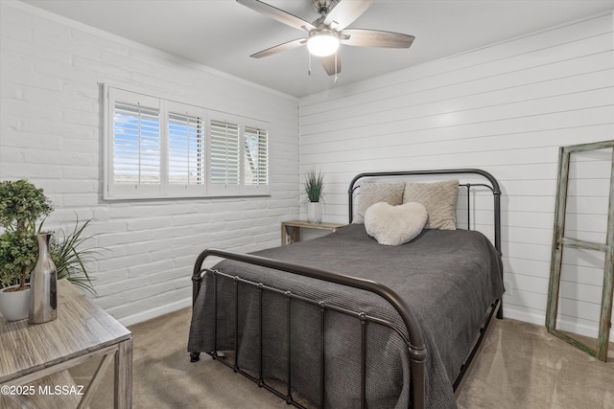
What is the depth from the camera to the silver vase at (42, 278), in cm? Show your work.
Edges: (46, 232), (42, 323)
Real size parallel to the image plane ≈ 36.9 cm
Apparent size = √((46 − 42)² + (323 − 232)²) = 91 px
Focal length ≈ 310 px
Depth = focal length × real size / apparent size = 310 × 36.9 / 91 = 125.7 cm
